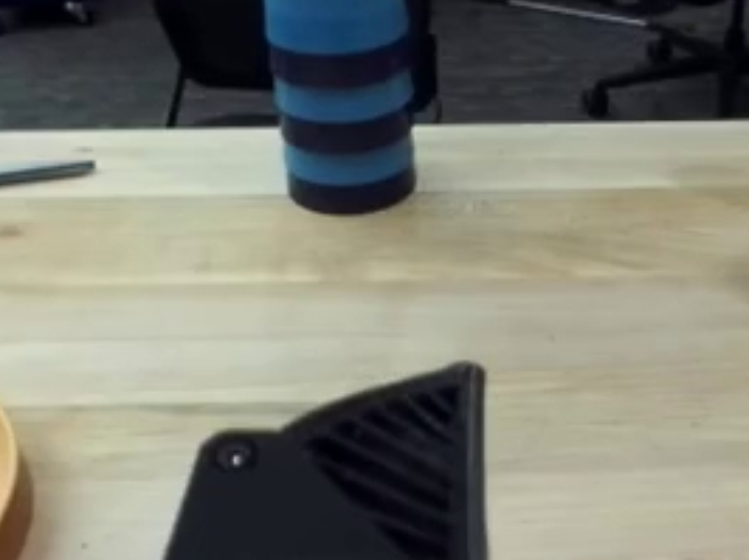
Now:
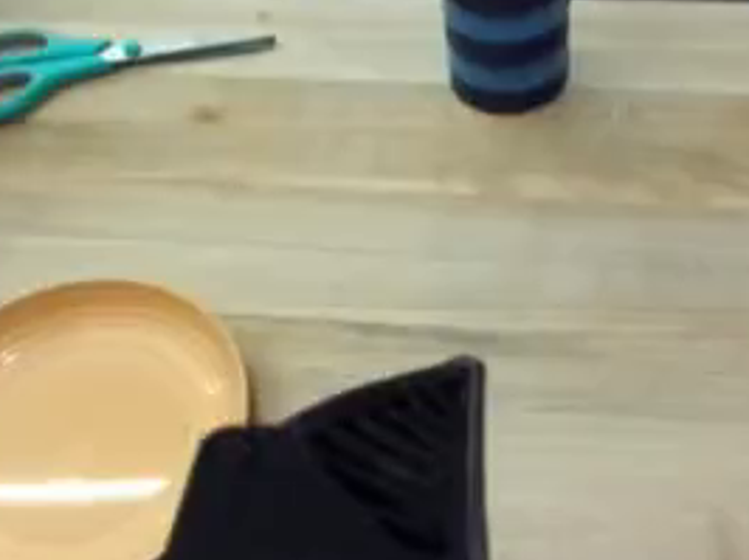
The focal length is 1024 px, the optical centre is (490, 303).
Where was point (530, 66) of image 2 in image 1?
[376, 154]
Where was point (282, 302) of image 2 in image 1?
[80, 391]
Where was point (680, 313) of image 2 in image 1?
[557, 371]
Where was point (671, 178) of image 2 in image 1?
[533, 257]
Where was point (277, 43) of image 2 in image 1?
[95, 168]
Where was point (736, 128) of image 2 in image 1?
[596, 214]
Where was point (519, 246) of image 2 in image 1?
[368, 322]
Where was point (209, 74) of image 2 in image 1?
[16, 197]
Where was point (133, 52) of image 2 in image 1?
out of view
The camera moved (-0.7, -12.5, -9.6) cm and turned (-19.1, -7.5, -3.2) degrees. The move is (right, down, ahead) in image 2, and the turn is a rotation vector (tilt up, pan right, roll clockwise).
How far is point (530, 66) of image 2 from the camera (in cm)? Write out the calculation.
In image 1: (376, 154)
Lens distortion: small
Corrected for the turn = (376, 154) rotated by (19.1, 7.5, 3.2) degrees = (526, -229)
Disparity in y = -229 - 66 = -295 px
Pixels from centre = -229 - 303 = -532 px
Depth = (focal length * move down - pixels from centre * move ahead) / disparity = (1024 * (-12.5) - (-532) * (-9.6)) / (-295) = (-12800 - 5107.2) / (-295) = -17907.2 / (-295) = 60.7 cm
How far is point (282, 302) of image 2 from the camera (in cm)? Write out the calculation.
In image 1: (80, 391)
Lens distortion: small
Corrected for the turn = (80, 391) rotated by (19.1, 7.5, 3.2) degrees = (225, 28)
Disparity in y = 28 - 302 = -274 px
Pixels from centre = 28 - 303 = -275 px
Depth = (focal length * move down - pixels from centre * move ahead) / disparity = (1024 * (-12.5) - (-275) * (-9.6)) / (-274) = (-12800 - 2640) / (-274) = -15440 / (-274) = 56.4 cm
